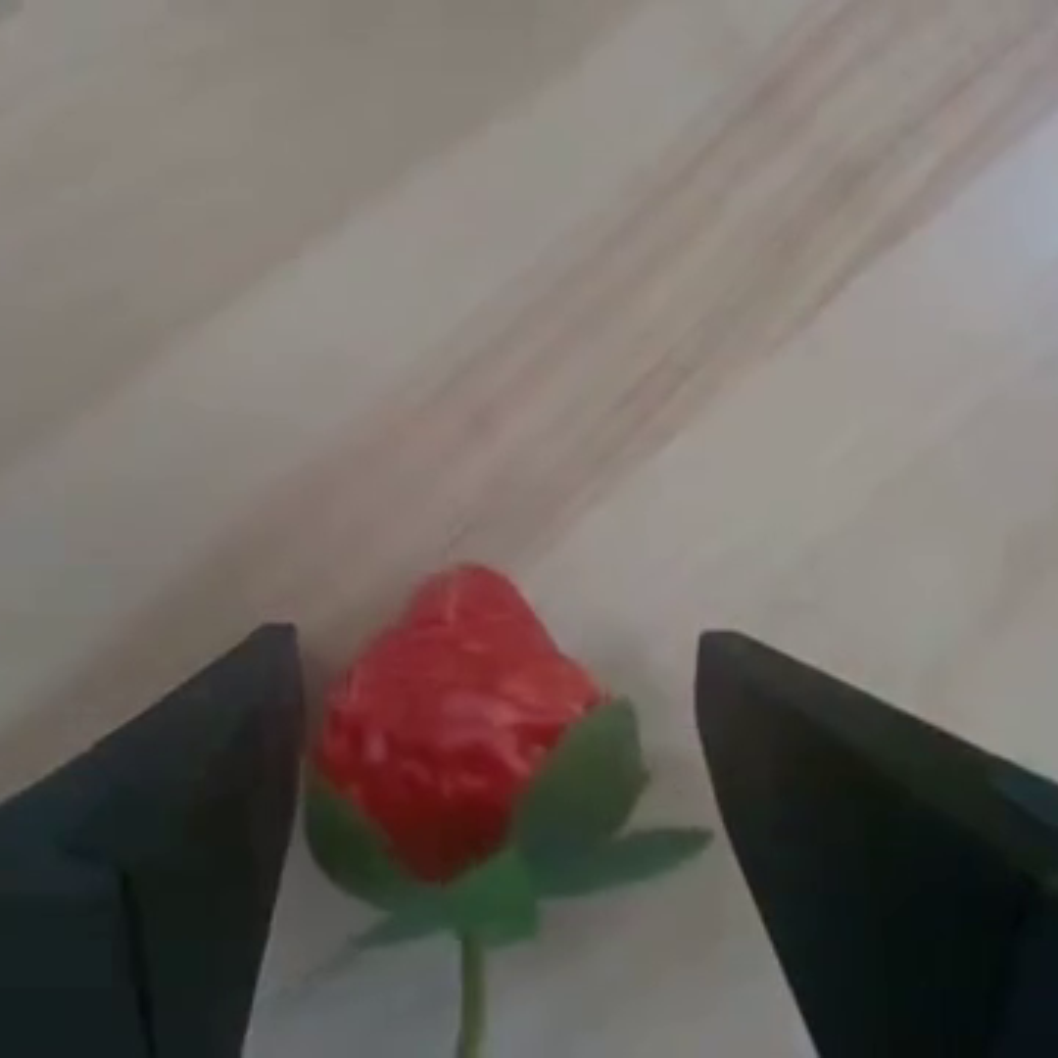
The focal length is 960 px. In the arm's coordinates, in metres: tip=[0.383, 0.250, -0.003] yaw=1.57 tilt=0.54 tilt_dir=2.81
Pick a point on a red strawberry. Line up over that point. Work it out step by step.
Red strawberry: pixel (454, 715)
Spot straight below the gripper: (484, 688)
Error right in the picture ≈ -0.007 m
Error up in the picture ≈ -0.002 m
Picture right, in the arm's axes = (cos(yaw), sin(yaw)) = (cos(1.57), sin(1.57)) = (0.001, 1.000)
Picture up, in the arm's axes = (-sin(yaw), cos(yaw)) = (-1.000, 0.001)
Move = error right × picture right + error up × picture up = -0.007 × (0.001, 1.000) + (-0.002) × (-1.000, 0.001) = (0.002, -0.007) m
New position = tip + move = (0.383, 0.250) + (0.002, -0.007) = (0.385, 0.243) m
Distance to move = √(0.002² + (-0.007)²) = 0.007 m
Lined up already (within 0.02 m)? 0.007 < 0.02, so yes
